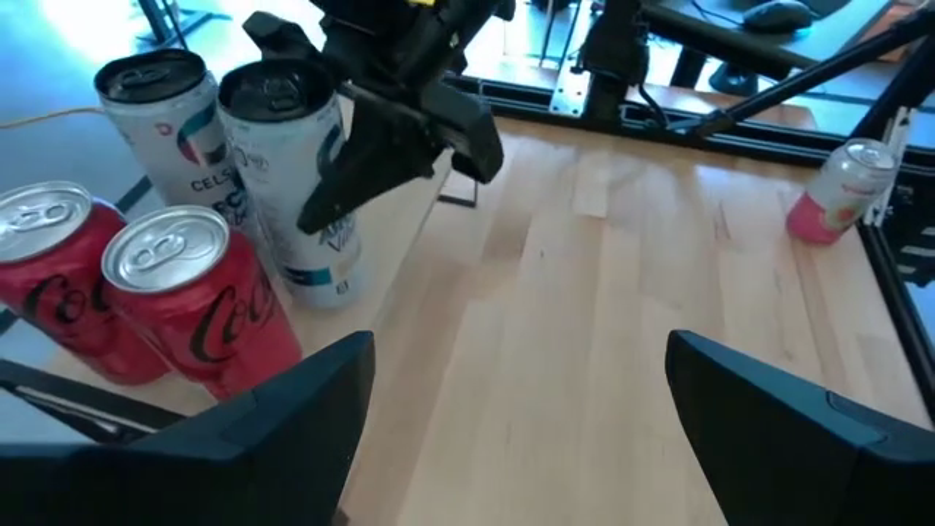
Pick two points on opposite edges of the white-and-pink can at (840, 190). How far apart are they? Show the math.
Actual size ~ 6.5 cm
Edges: (821, 172), (864, 212)
Apparent size = sqrt((864 - 821)**2 + (212 - 172)**2) = 59 px
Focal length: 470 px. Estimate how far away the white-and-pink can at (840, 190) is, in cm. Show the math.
Distance from the camera = focal length * actual size / apparent size = 470 * 6.5 / 59 = 51.8 cm
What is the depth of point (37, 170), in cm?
178.1
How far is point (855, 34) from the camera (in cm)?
84.9
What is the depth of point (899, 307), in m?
0.541
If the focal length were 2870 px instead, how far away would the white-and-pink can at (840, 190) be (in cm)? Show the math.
Distance from the camera = focal length * actual size / apparent size = 2870 * 6.5 / 59 = 316.2 cm
